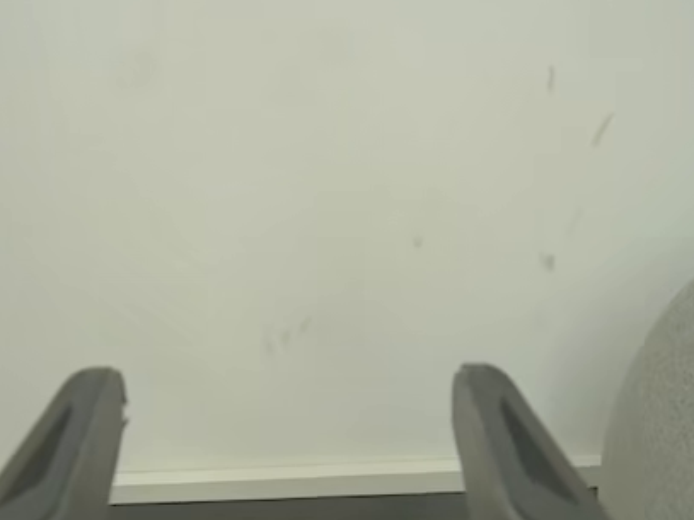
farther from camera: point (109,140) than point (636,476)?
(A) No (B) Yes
(B)
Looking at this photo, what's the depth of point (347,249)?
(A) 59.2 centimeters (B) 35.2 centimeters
(A)
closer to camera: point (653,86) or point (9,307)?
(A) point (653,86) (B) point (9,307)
(A)
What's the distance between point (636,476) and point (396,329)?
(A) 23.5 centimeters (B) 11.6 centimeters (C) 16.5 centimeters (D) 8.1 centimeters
(A)
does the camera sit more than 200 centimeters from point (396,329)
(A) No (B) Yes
(A)
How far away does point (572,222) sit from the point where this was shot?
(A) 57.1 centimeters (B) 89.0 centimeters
(A)
